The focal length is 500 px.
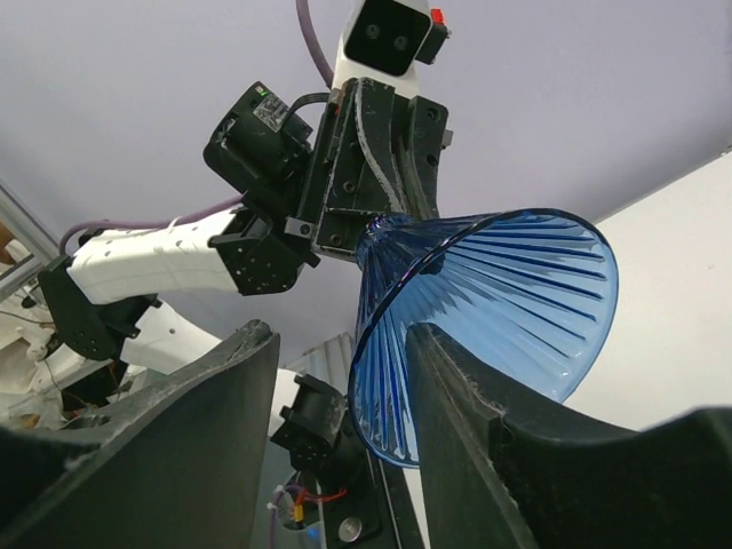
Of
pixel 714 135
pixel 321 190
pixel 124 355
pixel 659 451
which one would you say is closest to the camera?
pixel 659 451

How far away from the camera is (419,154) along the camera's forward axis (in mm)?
262

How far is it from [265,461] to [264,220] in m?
0.494

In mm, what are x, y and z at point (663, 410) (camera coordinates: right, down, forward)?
(305, 139, 513)

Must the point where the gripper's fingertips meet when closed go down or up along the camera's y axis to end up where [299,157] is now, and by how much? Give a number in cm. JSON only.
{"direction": "up", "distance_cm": 9.3}

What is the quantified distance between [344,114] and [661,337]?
1.631 feet

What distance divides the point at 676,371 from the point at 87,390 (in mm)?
1489

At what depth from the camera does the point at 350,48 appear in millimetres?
284

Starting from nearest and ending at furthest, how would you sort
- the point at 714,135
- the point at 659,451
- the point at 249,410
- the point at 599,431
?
1. the point at 659,451
2. the point at 599,431
3. the point at 249,410
4. the point at 714,135

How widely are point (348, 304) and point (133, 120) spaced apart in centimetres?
44.2

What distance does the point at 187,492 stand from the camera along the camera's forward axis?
7.1 centimetres

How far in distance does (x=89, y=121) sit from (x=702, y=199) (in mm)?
880

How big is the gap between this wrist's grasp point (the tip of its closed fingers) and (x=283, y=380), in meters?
0.442

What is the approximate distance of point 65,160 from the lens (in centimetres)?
68.5

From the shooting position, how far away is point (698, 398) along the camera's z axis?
1.659ft

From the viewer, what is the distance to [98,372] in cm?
141.6

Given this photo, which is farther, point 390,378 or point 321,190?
point 321,190

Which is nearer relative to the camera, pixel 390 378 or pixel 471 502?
pixel 471 502

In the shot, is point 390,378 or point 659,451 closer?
point 659,451

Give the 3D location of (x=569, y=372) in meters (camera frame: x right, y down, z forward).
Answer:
(0.070, 0.034, 0.173)

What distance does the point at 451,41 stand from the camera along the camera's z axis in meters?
0.694

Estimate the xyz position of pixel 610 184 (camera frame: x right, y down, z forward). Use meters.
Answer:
(0.411, -0.152, 0.841)

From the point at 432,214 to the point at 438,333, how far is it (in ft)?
0.357

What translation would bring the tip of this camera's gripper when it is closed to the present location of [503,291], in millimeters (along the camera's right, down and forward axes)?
(55, -12, 23)

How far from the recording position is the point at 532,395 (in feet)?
0.301

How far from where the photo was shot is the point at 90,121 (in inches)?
26.22

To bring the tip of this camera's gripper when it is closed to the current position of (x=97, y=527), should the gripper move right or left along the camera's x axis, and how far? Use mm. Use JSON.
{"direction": "left", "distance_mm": 21}
